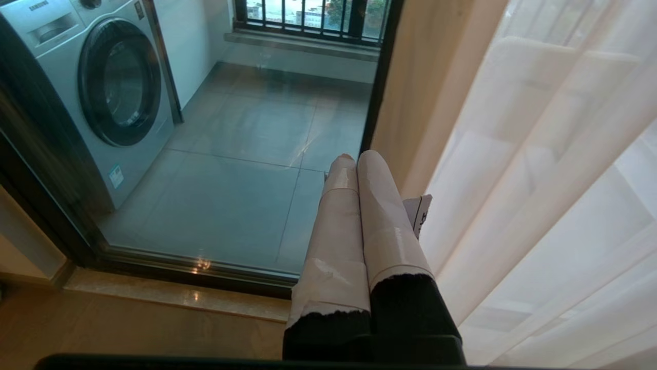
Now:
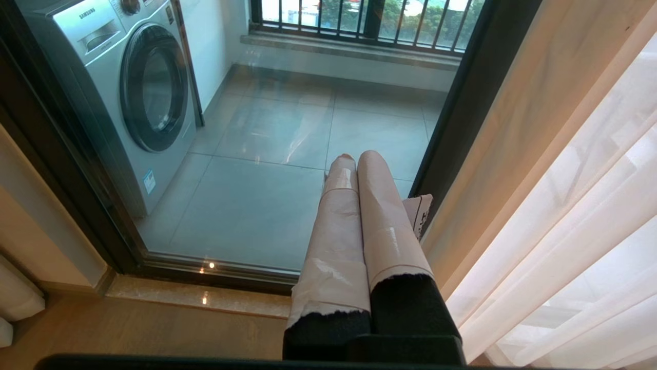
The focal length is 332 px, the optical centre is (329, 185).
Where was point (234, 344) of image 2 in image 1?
[189, 344]
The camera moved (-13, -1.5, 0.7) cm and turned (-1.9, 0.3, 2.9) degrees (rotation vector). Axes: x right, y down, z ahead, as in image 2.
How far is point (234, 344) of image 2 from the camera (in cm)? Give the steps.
In image 1: (189, 344)
Lens distortion: small
Without the rotation = (189, 344) rotated by (1.9, -0.3, -2.9) degrees = (197, 338)
Disparity in x = 197 - 234 = -37 px
Pixels from centre = 197 - 329 = -132 px
Depth = (focal length * move right - pixels from centre * move ahead) / disparity = (332 * (-13) - (-132) * 0.7) / (-37) = (-4316 - (-92.4)) / (-37) = -4223.6 / (-37) = 114.2 cm
